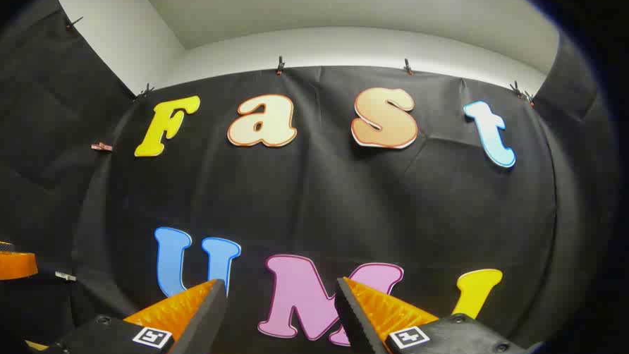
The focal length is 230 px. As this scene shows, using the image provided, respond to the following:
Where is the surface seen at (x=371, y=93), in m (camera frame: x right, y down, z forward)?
(0.202, -0.318, 0.701)

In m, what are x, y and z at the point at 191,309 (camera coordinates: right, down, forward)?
(-0.062, 0.080, 0.086)

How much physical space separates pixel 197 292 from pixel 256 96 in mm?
817

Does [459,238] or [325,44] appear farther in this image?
[325,44]

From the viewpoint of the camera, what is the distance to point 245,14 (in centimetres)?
113.7

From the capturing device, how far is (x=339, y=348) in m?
0.453

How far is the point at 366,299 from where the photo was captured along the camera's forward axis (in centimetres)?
11.0

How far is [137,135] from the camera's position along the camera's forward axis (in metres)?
0.802

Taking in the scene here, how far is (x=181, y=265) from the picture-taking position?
1.818 feet

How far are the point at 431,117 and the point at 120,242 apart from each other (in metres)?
1.236

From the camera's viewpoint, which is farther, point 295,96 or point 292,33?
point 292,33

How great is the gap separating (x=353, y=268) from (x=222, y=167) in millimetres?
506

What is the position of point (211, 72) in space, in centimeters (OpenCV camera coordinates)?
(-64.0, -79.0, 121.7)

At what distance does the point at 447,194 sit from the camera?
52.8 centimetres

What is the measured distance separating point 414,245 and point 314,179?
33.0 centimetres

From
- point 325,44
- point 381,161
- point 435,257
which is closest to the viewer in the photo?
point 435,257

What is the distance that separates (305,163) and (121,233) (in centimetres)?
77.2

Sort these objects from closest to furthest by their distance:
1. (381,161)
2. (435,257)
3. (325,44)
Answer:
(435,257) < (381,161) < (325,44)

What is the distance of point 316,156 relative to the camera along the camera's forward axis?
62.9 cm

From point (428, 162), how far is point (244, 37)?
5.153 feet

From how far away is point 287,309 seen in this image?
50.2 cm

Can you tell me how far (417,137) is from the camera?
1.995ft

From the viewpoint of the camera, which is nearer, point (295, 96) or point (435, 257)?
point (435, 257)
